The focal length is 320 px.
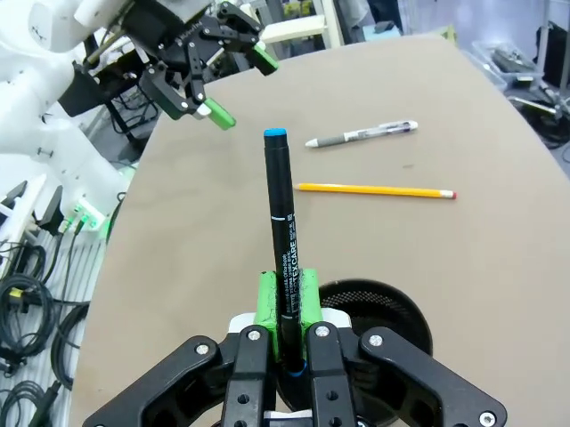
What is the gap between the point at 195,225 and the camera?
1.230ft

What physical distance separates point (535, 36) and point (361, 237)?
2977mm

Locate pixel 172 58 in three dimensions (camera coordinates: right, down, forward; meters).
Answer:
(-0.109, -0.156, 0.272)

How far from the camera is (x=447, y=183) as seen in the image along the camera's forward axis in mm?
311

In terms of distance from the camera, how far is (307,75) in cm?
53.3

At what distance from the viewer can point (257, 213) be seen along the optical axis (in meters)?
0.36

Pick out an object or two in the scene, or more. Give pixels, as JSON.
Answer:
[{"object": "dark pen", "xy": [280, 223]}]

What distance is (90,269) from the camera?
1.892ft

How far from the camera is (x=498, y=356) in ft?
0.65

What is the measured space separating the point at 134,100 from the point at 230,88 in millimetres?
2657

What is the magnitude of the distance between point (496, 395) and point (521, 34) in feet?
9.71

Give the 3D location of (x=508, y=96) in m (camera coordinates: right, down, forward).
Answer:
(1.318, -0.729, 1.493)

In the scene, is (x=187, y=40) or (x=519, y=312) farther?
(x=187, y=40)

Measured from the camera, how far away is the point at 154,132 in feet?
1.85

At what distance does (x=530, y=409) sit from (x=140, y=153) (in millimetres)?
2365

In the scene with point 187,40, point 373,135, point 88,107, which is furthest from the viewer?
point 88,107

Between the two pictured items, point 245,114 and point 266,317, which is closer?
point 266,317

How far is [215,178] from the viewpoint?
0.42 meters
